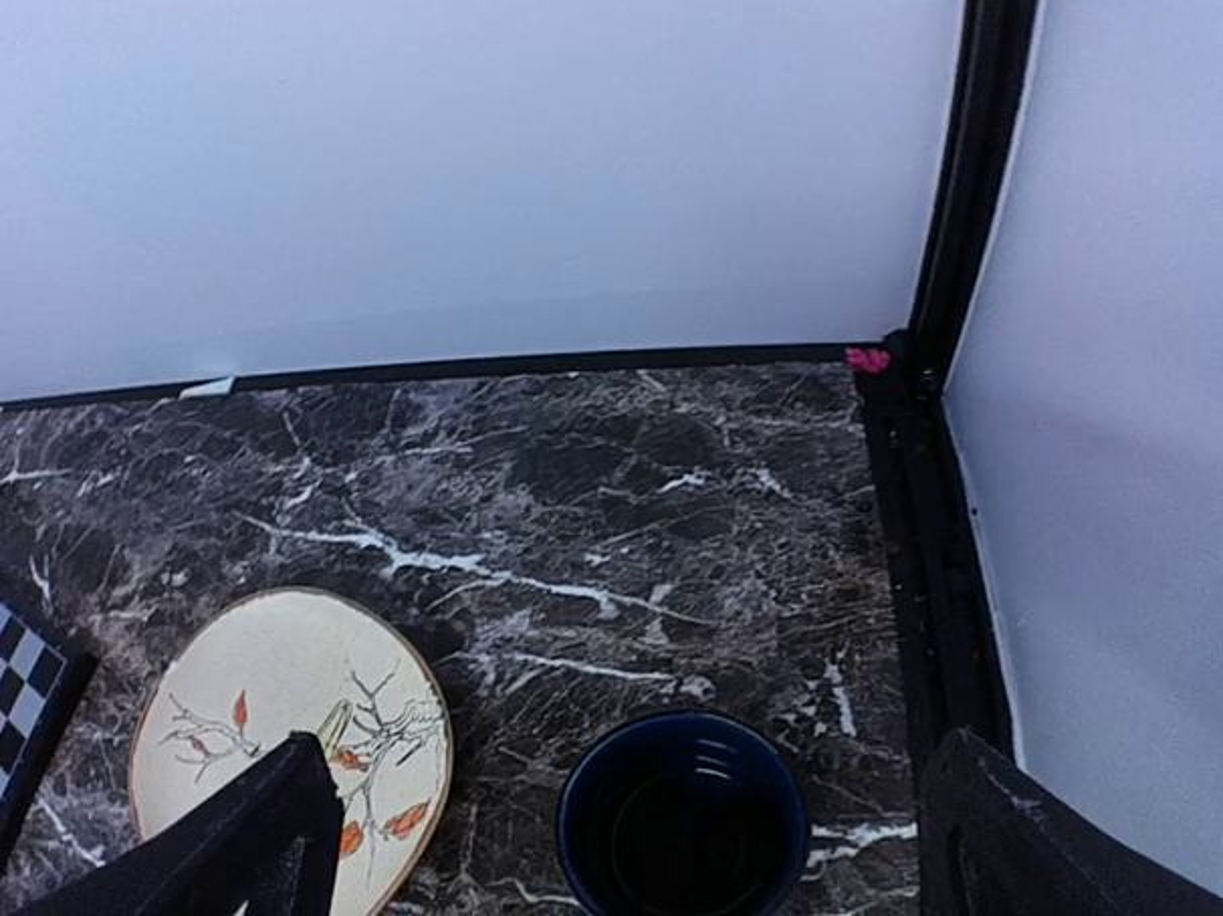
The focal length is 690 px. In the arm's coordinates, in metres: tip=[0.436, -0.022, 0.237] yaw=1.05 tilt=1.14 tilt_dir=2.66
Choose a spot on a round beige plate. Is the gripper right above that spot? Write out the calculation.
Round beige plate: at (293, 658)
Where the gripper would land: (681, 871)
Offset right in the picture ≈ -0.212 m
Offset up in the picture ≈ 0.103 m
Picture right, in the arm's axes = (cos(yaw), sin(yaw)) = (cos(1.05), sin(1.05)) = (0.498, 0.867)
Picture up, in the arm's axes = (-sin(yaw), cos(yaw)) = (-0.867, 0.498)
Move = offset right * picture right + offset up * picture up = -0.212 * (0.498, 0.867) + 0.103 * (-0.867, 0.498) = (-0.195, -0.133) m
New position = tip + move = (0.436, -0.022) + (-0.195, -0.133) = (0.241, -0.155) m
Length of the move = sqrt((-0.195)^2 + (-0.133)^2) = 0.236 m
Lined up (within 0.02 m)? 0.236 >= 0.02, so no
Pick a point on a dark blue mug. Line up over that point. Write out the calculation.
Dark blue mug: at (683, 816)
Where the gripper would land: (681, 871)
Offset right in the picture ≈ 0.002 m
Offset up in the picture ≈ 0.025 m
Picture right, in the arm's axes = (cos(yaw), sin(yaw)) = (cos(1.05), sin(1.05)) = (0.498, 0.867)
Picture up, in the arm's axes = (-sin(yaw), cos(yaw)) = (-0.867, 0.498)
Move = offset right * picture right + offset up * picture up = 0.002 * (0.498, 0.867) + 0.025 * (-0.867, 0.498) = (-0.021, 0.014) m
New position = tip + move = (0.436, -0.022) + (-0.021, 0.014) = (0.415, -0.008) m
Length of the move = sqrt((-0.021)^2 + 0.014^2) = 0.025 m
Already lined up (within 0.02 m)? 0.025 >= 0.02, so no
